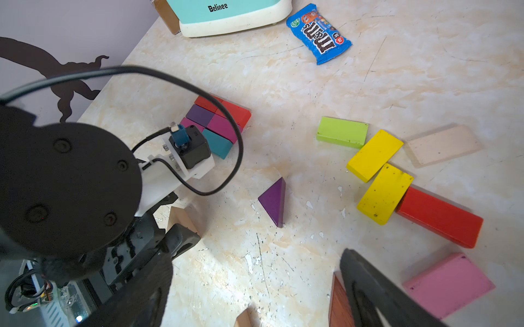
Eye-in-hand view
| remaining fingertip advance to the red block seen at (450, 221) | 3 in |
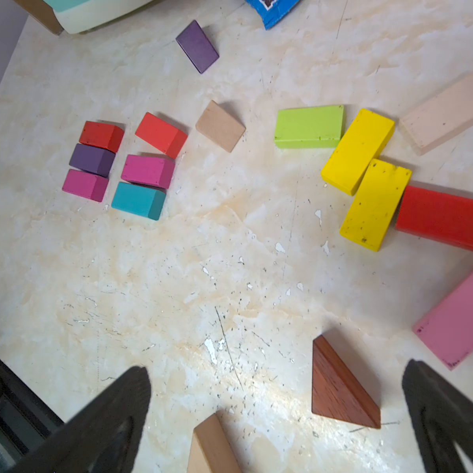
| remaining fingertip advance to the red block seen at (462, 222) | 4 in |
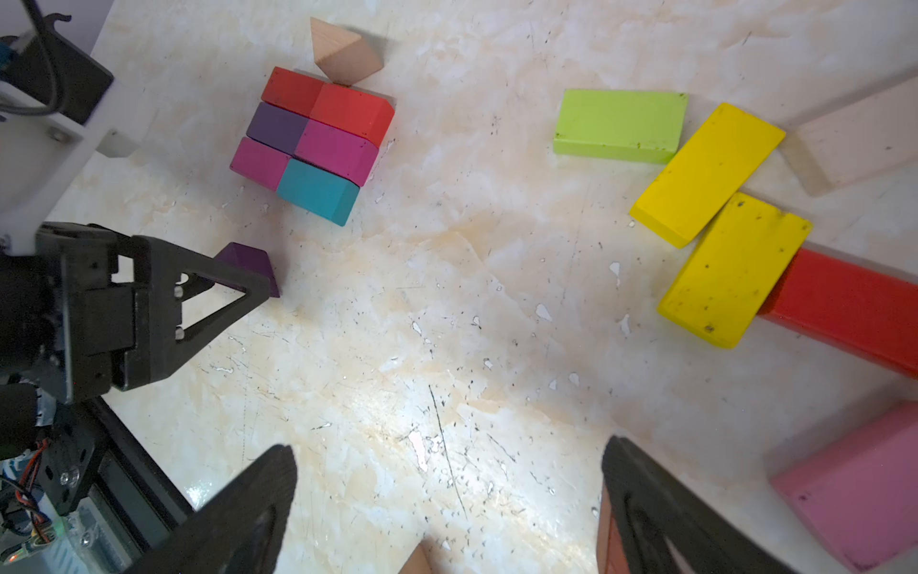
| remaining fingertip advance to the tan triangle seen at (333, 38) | 8 in |
